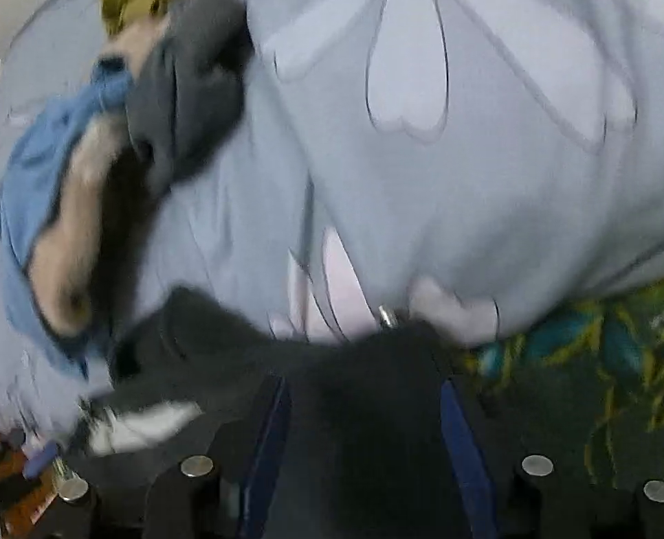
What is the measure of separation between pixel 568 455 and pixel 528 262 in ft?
0.263

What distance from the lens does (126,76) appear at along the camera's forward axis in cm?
23.1

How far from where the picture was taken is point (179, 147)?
0.715 feet

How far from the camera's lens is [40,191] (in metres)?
0.254

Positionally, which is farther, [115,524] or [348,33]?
[348,33]

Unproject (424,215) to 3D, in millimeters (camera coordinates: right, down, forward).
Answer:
(31, -18, 137)

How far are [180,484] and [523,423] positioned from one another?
131 millimetres

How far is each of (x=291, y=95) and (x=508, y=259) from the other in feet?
0.362

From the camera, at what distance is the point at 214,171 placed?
0.747 ft

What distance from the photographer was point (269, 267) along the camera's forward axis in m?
0.201

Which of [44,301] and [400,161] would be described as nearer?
[400,161]

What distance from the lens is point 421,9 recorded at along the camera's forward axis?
130 mm

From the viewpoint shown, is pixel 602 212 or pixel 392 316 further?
pixel 392 316

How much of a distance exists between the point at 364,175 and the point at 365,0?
0.076 metres

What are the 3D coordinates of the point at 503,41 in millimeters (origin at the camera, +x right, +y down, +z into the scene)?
(52, -72, 110)

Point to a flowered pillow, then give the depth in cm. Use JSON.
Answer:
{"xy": [571, 82], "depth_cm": 9.8}

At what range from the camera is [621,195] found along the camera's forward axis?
0.317ft

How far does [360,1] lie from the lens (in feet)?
0.487
